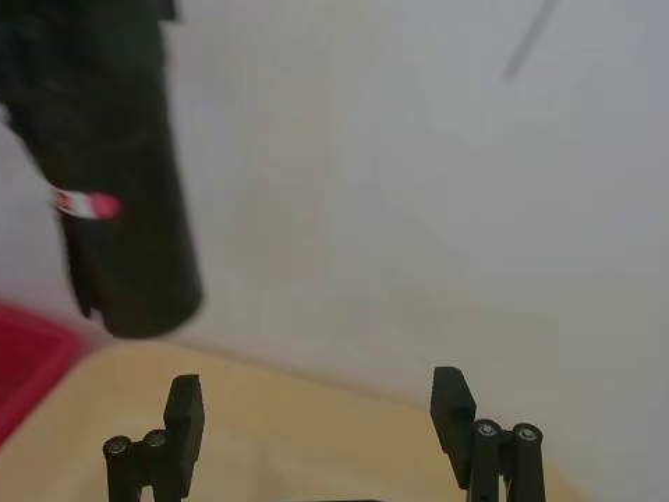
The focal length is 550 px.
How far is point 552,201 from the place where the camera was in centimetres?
32.1

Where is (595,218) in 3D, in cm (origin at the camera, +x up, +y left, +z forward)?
(1.8, -14.8, 32.3)

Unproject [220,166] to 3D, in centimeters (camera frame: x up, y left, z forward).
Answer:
(5.2, 7.0, 33.5)

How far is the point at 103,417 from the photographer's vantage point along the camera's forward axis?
0.378 m

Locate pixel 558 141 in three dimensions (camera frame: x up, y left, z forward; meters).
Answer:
(0.059, -0.120, 0.306)

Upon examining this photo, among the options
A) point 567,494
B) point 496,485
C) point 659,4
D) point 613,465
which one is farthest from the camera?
point 613,465

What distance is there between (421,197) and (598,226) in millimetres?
102

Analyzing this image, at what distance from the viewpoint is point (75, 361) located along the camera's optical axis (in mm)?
370

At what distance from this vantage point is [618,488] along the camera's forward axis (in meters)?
0.422

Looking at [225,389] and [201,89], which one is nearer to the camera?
[201,89]

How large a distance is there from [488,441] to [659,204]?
232mm

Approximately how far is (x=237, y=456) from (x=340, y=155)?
23.3 cm

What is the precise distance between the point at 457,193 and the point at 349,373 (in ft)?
0.496

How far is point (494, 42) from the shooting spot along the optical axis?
286mm

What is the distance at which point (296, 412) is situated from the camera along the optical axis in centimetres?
38.6

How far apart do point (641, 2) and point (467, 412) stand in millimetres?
224

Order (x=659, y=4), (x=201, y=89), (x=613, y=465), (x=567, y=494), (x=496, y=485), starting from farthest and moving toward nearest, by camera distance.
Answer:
(x=613, y=465), (x=567, y=494), (x=201, y=89), (x=659, y=4), (x=496, y=485)

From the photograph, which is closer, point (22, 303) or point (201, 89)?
point (201, 89)

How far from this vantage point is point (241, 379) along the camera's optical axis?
38.1cm

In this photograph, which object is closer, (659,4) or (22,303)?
(659,4)

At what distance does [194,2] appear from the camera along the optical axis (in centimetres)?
29.2

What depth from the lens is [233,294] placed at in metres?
0.378

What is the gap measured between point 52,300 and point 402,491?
30.0 cm
